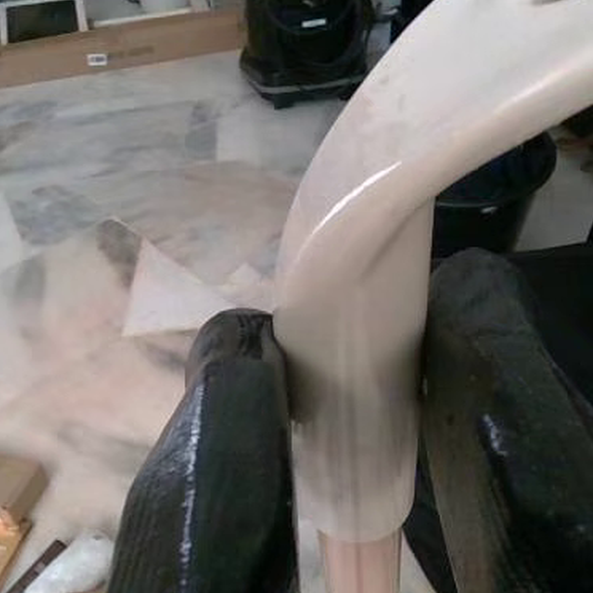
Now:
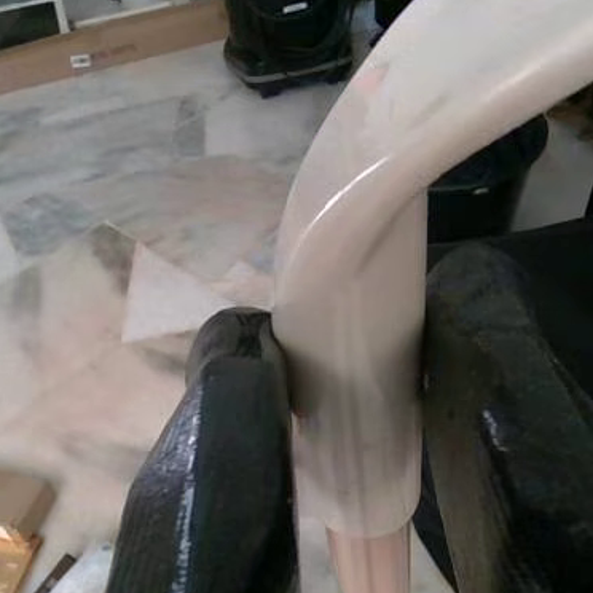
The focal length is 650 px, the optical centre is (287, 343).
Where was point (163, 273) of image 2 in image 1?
[167, 271]
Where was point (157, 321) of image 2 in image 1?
[159, 317]
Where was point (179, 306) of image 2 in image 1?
[182, 304]
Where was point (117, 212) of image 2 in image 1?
[124, 209]
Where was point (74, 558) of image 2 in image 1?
[64, 544]
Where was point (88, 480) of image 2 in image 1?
[81, 469]
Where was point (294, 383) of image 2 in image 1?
on the gripper
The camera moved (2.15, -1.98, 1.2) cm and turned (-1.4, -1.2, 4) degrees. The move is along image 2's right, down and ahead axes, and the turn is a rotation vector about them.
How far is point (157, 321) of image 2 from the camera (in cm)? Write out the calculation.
Same point in image 1: (159, 317)
Lens distortion: small
With the camera's turn undone = (159, 317) rotated by (1.4, 1.2, -4) degrees = (171, 310)
Shift in x = 171 - 157 = 14 px
Pixels from centre = 171 - 287 = -116 px
Depth = (focal length · move right - pixels from centre · move ahead) / shift = (650 · 2.15 - (-116) · 1.2) / 14 = (1397.5 - (-139.2)) / 14 = 1536.7 / 14 = 109.8 cm
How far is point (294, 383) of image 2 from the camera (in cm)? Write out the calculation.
Same point in image 1: it moves with the camera, so can't triangulate
Depth ≈ 9.3 cm
